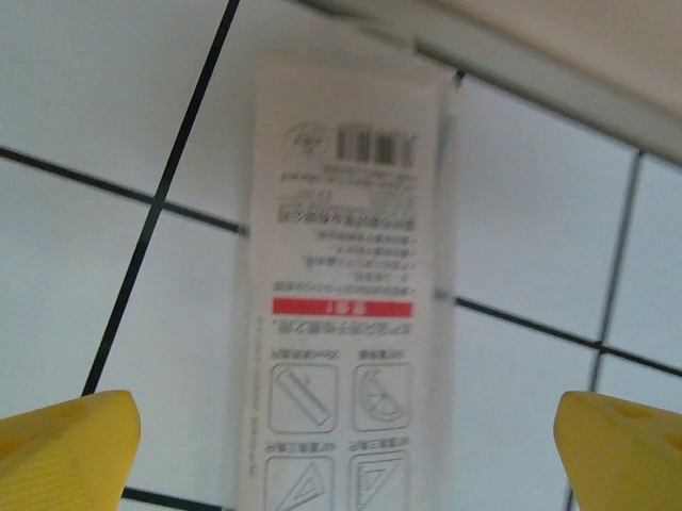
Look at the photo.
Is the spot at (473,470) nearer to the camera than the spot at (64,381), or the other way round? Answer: Going with the spot at (64,381).
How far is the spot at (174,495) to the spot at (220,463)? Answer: About 0.7 inches apart.
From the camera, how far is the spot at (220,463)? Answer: Maybe 6.0 inches.
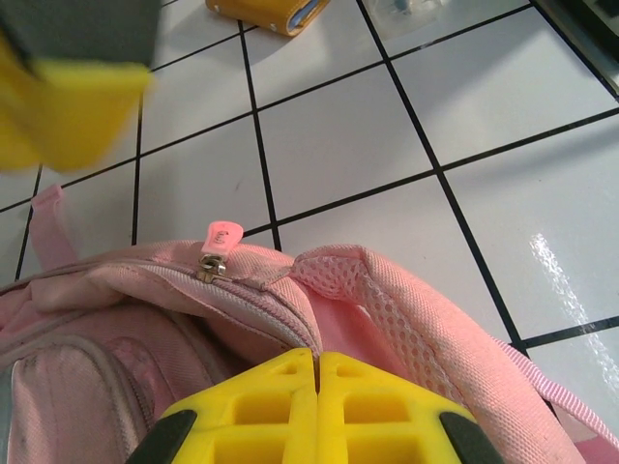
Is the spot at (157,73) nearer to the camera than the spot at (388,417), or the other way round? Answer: Going with the spot at (388,417).
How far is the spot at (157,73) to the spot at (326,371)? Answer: About 13.5 inches apart.
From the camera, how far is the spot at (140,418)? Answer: Maybe 5.3 inches.
